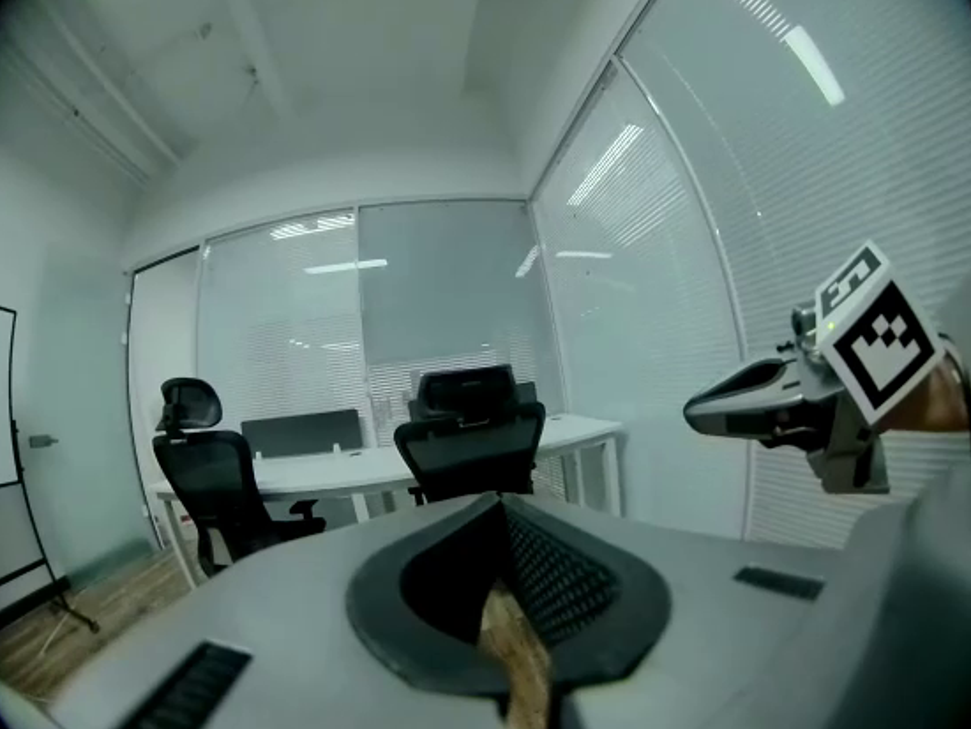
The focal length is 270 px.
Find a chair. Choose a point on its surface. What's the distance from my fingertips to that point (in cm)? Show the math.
Where the fingertips would meet: at (514, 485), depth ≈ 11.0 cm
Chair: at (468, 428), depth ≈ 86.2 cm
Ahead = object depth − fingertip depth = 86.2 − 11.0 = 75.2 cm
Right of the fingertips ≈ -9.9 cm
Down from the fingertips ≈ 16.0 cm
Distance = √(ahead² + right² + down²) = √(75.2² + (-9.9)² + 16.0²) = 77.5 cm
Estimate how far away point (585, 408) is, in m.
1.60
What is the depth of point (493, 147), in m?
1.90
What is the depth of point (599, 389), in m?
1.44
